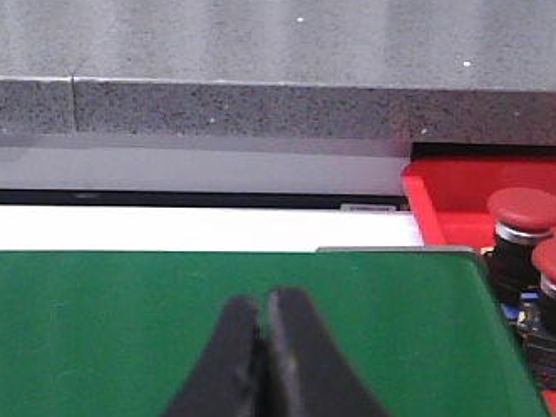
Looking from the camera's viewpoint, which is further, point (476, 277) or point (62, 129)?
point (62, 129)

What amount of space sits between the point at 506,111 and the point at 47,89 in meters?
0.29

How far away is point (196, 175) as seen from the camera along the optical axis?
0.56 metres

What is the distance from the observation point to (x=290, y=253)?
383 mm

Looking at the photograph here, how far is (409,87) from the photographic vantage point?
1.690ft

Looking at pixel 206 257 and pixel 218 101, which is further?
pixel 218 101

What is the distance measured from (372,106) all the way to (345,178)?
64 millimetres

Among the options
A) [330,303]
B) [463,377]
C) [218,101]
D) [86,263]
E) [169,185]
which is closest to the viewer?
[463,377]

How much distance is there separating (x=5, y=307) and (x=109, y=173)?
232mm

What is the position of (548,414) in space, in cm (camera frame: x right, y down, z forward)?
(9.4, 7.1, 29.8)

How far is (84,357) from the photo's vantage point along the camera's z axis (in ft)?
1.04

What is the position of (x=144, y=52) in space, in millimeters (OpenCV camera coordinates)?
(-93, -109, 569)

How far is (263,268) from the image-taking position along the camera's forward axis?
37.3 cm

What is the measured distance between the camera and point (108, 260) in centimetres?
37.6

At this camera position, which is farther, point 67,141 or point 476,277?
point 67,141

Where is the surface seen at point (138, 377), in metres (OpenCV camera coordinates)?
(-0.051, 0.061, 0.307)

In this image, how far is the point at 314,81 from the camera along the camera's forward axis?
1.711ft

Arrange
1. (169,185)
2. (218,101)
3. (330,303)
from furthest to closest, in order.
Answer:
(169,185) > (218,101) > (330,303)

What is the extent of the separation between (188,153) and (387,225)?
14.2 centimetres

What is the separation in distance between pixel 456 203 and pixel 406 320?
0.23 meters

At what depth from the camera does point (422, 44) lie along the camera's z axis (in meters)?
0.60

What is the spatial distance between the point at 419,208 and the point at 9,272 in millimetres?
253

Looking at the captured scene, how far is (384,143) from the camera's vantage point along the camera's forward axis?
547mm
